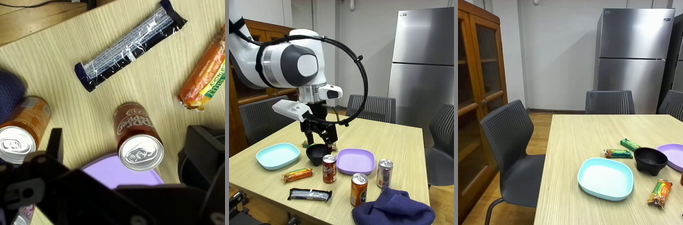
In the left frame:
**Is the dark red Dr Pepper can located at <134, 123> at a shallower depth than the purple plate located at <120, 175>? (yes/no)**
Yes

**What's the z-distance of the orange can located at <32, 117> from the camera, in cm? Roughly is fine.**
Around 29 cm

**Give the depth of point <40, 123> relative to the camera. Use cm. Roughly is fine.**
Around 30 cm

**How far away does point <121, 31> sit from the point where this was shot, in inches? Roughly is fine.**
Around 13 in

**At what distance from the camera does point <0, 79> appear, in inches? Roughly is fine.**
Around 12 in

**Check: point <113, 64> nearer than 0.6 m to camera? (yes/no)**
Yes

